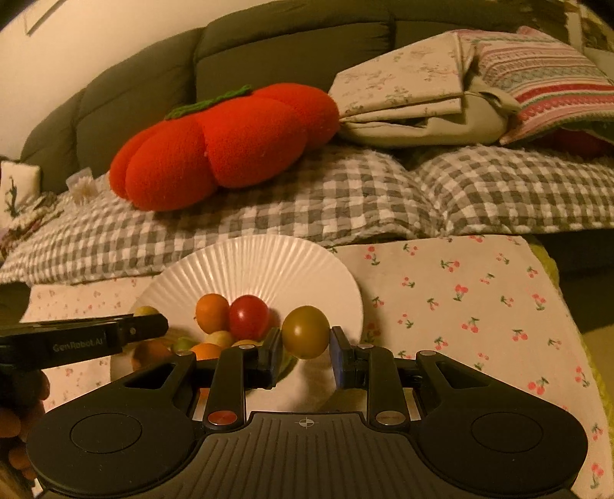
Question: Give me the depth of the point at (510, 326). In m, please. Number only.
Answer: 0.184

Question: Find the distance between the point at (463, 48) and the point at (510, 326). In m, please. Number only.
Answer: 0.463

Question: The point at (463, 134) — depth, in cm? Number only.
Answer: 34.3

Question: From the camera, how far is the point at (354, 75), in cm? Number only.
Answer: 50.7

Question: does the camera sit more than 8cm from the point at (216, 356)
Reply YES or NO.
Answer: YES

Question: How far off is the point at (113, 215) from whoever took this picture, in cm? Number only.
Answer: 37.6

